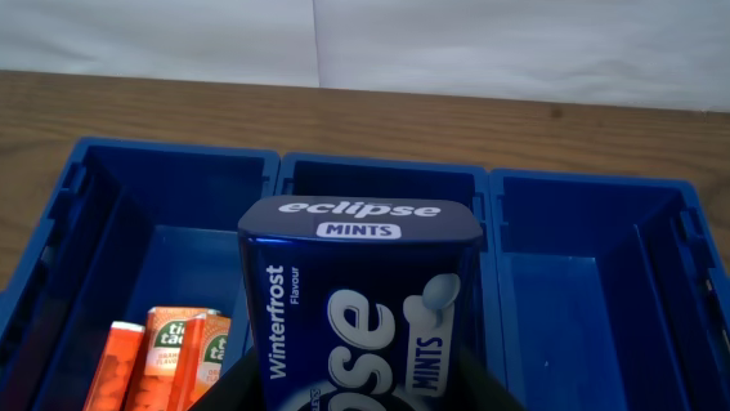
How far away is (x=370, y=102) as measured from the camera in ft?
1.086

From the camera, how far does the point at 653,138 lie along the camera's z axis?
32.4cm

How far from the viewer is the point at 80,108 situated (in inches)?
12.72

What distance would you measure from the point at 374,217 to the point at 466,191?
15.0 cm

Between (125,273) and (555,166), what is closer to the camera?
(125,273)

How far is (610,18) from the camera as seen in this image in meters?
0.261

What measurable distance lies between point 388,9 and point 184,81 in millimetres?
173

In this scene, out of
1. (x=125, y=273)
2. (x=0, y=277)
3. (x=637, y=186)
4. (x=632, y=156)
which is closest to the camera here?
(x=637, y=186)

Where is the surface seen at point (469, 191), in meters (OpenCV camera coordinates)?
(0.052, -0.007, 0.208)

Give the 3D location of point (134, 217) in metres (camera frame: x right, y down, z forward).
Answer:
(-0.130, 0.007, 0.237)

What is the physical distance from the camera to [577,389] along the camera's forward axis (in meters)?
0.225

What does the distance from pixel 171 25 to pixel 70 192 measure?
150 mm

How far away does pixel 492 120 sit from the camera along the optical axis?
1.072 feet

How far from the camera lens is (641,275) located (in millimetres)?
219

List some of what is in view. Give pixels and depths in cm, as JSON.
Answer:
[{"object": "dark blue candy tin", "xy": [359, 276], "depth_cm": 6.1}, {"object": "blue tray", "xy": [596, 184], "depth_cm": 20.5}]

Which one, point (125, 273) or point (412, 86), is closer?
point (125, 273)

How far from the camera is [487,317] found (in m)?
0.166

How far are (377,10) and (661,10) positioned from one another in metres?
0.171
